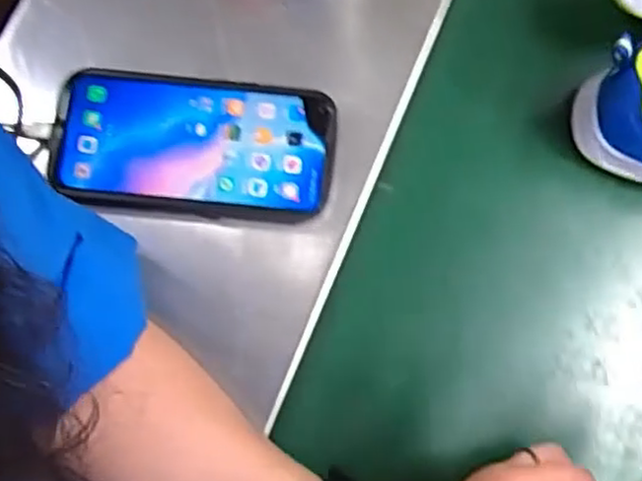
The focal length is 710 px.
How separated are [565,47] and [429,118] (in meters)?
0.114

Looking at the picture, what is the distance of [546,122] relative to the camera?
446 millimetres

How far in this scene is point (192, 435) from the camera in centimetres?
33.7

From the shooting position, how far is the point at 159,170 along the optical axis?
1.336ft

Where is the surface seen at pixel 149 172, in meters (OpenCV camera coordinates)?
(-0.098, -0.039, 0.406)

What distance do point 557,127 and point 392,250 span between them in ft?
0.436

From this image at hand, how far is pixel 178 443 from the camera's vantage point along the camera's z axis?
0.331 meters

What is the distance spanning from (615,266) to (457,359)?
4.55 inches

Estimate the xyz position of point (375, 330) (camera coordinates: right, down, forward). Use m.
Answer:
(0.033, 0.055, 0.432)

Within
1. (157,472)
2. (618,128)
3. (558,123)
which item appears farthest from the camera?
(558,123)

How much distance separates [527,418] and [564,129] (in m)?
0.182

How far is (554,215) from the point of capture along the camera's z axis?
1.447 feet

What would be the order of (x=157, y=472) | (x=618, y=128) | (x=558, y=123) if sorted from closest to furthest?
1. (x=157, y=472)
2. (x=618, y=128)
3. (x=558, y=123)

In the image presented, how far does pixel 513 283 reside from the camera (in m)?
0.437

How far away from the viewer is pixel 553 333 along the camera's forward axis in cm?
43.0

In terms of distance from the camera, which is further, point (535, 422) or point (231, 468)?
point (535, 422)

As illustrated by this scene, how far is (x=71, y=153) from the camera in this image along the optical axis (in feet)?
1.338

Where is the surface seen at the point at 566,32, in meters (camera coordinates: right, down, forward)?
(0.166, -0.141, 0.474)

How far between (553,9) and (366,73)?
0.143 m

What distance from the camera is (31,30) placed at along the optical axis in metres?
0.456

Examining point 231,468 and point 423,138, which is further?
point 423,138

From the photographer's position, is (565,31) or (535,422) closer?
(535,422)

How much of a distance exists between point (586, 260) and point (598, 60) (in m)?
0.131
